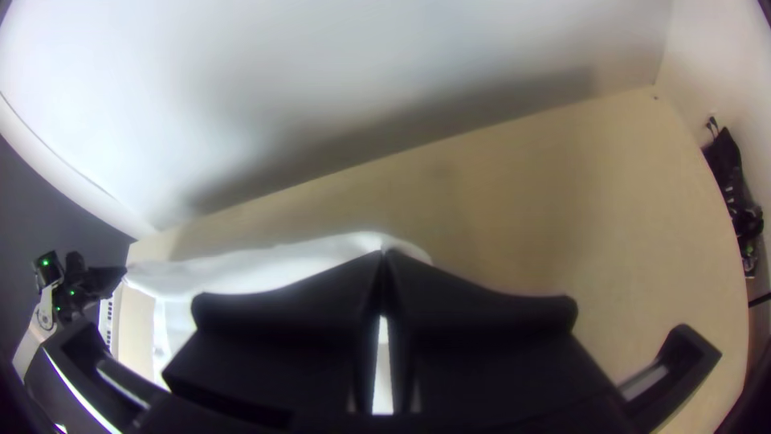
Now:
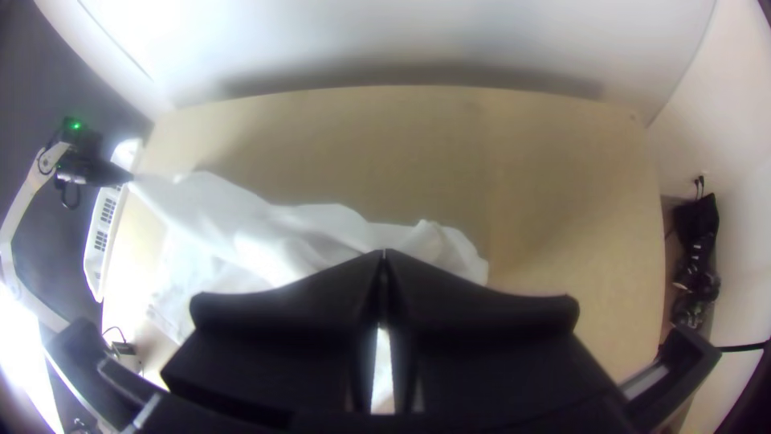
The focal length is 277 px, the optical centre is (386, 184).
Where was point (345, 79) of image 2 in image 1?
[300, 166]
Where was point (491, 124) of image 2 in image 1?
[476, 191]
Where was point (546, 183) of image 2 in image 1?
[580, 255]
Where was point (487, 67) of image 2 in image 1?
[453, 99]
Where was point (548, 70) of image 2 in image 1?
[527, 76]
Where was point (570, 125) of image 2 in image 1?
[587, 146]
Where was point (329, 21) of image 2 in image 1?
[253, 107]
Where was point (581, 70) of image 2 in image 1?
[564, 60]
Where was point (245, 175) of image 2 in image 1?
hidden
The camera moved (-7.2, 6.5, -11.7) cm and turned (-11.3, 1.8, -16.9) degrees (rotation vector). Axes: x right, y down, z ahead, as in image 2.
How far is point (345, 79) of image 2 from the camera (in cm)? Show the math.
In image 1: (300, 166)
Lens distortion: small
Without the rotation = (300, 166) rotated by (11.3, -1.8, 16.9) degrees = (304, 83)
Shift in x = 304 − 345 = -41 px
Pixels from centre = 304 − 386 = -82 px
Depth = (focal length × move right − pixels from centre × move ahead) / shift = (277 × (-7.2) − (-82) × (-11.7)) / (-41) = (-1994.4 − 959.4) / (-41) = -2953.8 / (-41) = 72.0 cm
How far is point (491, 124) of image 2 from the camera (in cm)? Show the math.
In image 1: (476, 191)
Lens distortion: too large to triangulate
Depth by eye ≈ 36.4 cm
